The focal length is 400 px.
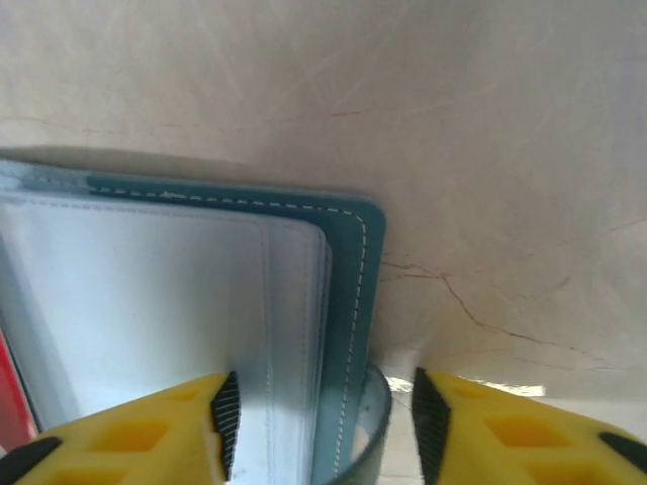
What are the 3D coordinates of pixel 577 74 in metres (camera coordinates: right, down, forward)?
(0.041, -0.027, 0.062)

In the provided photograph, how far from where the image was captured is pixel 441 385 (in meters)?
0.08

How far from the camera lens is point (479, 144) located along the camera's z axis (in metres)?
0.07

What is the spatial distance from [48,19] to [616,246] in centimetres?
11.0

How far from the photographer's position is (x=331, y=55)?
6.5 cm

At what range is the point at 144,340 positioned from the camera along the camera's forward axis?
0.323 feet

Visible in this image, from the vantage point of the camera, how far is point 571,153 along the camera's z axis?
0.07 m

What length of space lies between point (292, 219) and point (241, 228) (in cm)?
1.1

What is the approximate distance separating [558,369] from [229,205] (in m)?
0.08

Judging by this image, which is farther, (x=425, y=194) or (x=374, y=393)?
(x=374, y=393)

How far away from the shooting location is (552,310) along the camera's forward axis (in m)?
0.08

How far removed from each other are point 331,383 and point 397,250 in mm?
40

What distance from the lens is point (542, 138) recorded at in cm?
6.7

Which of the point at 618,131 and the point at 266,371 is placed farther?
the point at 266,371

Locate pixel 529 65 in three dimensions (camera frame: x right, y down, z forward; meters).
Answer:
(0.033, -0.028, 0.062)

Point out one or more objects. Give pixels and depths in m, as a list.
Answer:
- stitched teal cover (355, 303): 0.087 m
- pale inner sleeves (153, 303): 0.093 m

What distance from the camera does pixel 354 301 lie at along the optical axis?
0.09 m

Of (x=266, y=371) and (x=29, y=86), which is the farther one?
(x=266, y=371)
